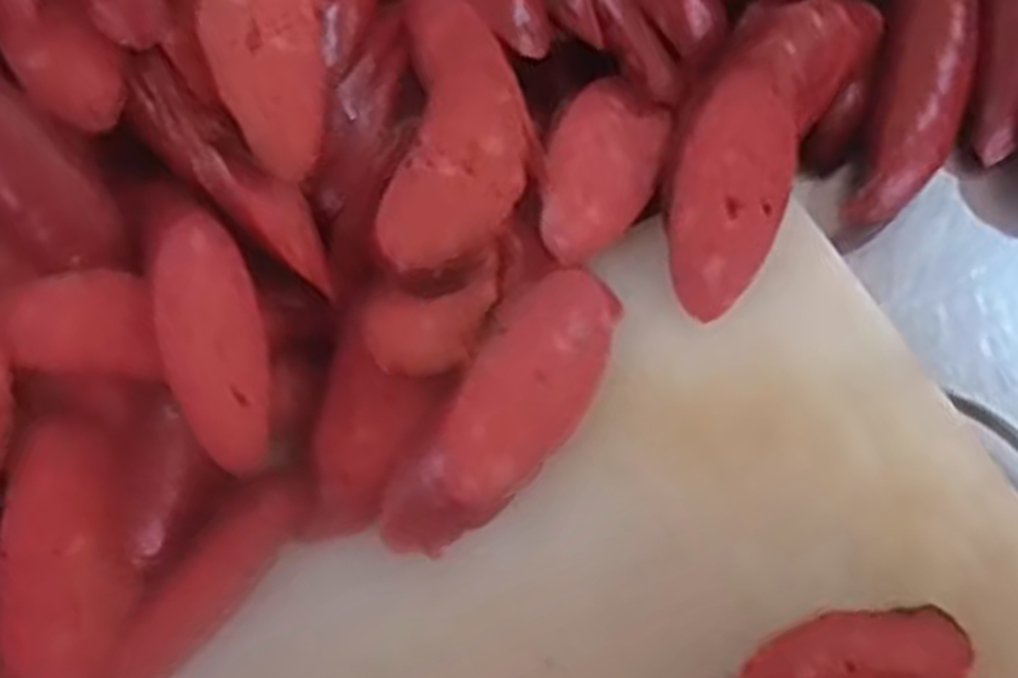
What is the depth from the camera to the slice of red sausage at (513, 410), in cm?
40.8
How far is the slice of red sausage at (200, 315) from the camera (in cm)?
37.6
